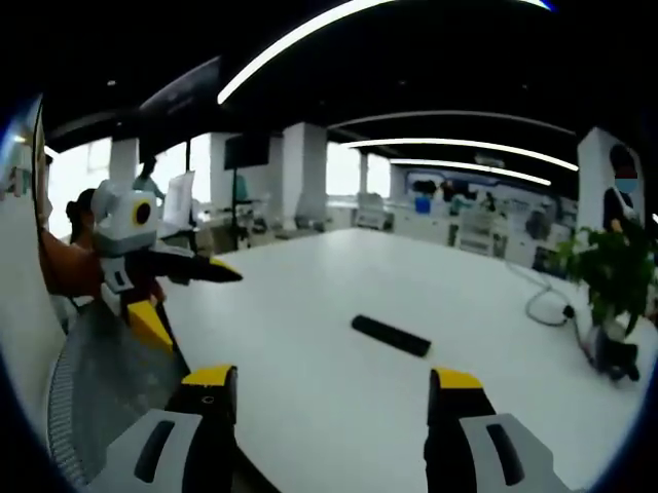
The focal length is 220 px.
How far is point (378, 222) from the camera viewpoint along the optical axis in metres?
3.33

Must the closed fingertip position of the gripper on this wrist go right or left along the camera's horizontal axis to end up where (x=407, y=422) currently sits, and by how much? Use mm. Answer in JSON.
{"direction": "right", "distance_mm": 81}

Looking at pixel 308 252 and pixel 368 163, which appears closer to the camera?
pixel 308 252

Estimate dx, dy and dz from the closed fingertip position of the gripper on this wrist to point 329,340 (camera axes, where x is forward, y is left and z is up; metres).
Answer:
(0.226, 0.012, -0.077)

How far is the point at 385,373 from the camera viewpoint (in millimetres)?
280

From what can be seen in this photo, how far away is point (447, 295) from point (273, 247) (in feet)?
2.29

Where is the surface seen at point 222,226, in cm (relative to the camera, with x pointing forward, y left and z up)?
(201.6, 109.8, 36.8)

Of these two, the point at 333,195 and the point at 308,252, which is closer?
the point at 308,252

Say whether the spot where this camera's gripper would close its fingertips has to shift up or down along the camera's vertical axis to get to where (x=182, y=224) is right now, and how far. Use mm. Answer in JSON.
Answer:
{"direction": "up", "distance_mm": 208}

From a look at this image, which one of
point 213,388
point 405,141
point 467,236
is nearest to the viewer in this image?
point 213,388

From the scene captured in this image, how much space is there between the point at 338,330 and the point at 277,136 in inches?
185.97

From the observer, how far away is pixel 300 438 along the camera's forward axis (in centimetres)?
17.9

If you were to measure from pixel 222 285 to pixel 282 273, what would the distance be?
17.8 cm

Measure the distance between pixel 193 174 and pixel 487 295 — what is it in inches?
44.41

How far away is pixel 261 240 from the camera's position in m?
2.31

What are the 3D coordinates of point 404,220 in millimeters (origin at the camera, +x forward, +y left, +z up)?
(3066, -1108, 627)

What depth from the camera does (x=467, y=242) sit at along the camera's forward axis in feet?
8.01

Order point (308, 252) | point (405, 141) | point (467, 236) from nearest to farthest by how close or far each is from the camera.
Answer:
point (308, 252)
point (467, 236)
point (405, 141)

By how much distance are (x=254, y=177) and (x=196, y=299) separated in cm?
409.1

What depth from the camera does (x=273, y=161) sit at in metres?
4.12

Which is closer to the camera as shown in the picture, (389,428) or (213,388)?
(213,388)

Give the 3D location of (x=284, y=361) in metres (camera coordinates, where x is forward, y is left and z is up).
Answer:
(0.300, 0.069, -0.149)

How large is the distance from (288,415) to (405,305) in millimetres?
355

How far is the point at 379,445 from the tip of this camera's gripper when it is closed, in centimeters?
15.4

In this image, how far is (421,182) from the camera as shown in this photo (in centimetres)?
409.1

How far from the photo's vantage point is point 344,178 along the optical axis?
475.9cm

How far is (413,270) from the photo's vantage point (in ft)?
2.27
